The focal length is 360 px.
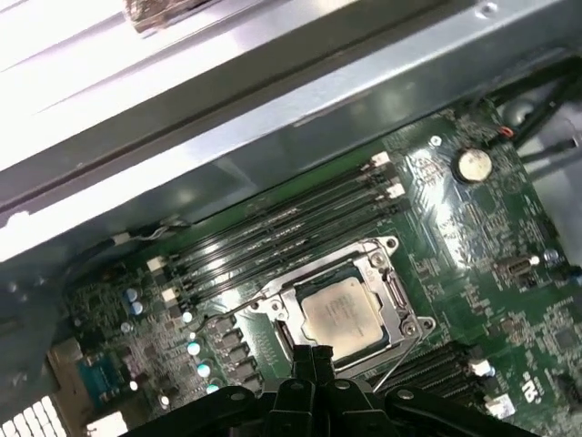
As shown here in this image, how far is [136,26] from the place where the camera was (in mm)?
250

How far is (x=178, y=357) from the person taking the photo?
230mm

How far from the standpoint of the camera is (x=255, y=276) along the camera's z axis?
22.6 centimetres

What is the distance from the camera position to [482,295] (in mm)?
224

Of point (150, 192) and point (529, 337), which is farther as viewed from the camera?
point (529, 337)

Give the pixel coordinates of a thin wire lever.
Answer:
[388, 373]

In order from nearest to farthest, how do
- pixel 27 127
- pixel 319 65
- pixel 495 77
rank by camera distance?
pixel 319 65
pixel 495 77
pixel 27 127

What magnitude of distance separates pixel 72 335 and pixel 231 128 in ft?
0.654

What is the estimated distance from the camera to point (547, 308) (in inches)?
8.77

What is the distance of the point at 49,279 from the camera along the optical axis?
18.2cm

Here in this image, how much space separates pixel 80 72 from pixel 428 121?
24.5cm

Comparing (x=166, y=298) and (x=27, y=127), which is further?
(x=27, y=127)

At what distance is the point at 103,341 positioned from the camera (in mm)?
230

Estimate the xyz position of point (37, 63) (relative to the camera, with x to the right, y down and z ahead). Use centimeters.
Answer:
(-18.1, -11.5, 25.7)

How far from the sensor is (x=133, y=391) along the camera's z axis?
0.225 meters

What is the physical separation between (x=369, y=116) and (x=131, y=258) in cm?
17.0

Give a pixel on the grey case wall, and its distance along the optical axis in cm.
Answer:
(272, 99), 8.0 cm

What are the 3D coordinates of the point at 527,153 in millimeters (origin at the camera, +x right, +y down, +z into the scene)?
(160, -46, 239)

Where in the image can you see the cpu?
(342, 313)

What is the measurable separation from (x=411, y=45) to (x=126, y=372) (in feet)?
0.796
